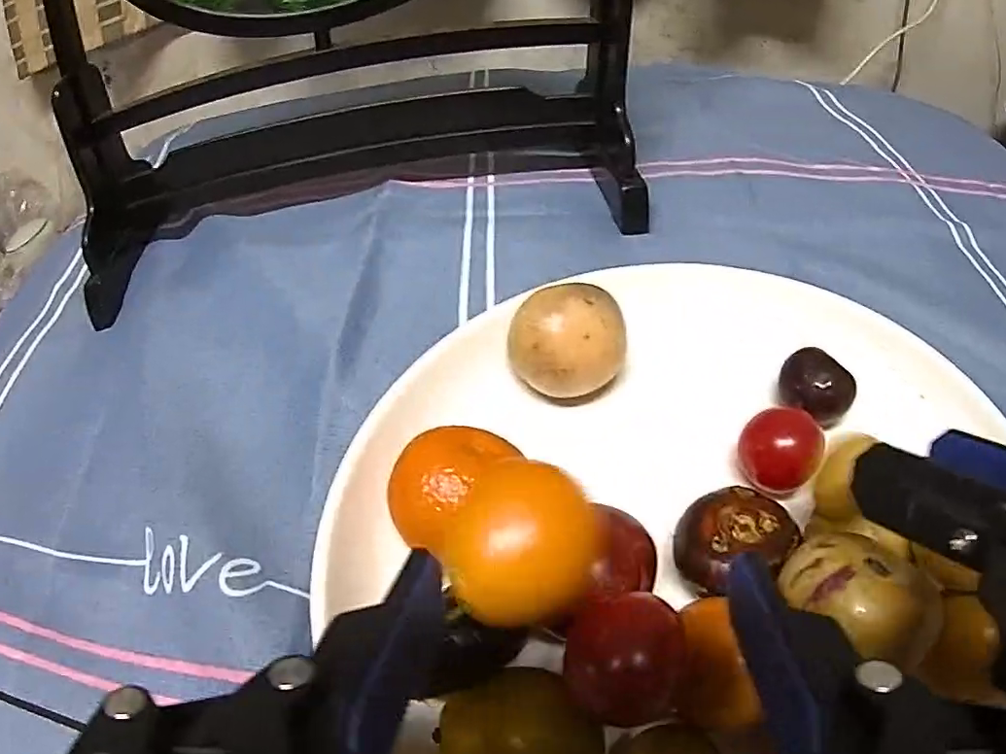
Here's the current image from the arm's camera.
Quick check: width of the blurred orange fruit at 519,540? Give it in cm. approximately 3.5cm
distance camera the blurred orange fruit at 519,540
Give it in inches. approximately 5.0in
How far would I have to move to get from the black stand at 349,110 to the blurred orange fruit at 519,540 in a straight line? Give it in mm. approximately 308mm
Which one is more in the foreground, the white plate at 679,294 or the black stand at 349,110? the white plate
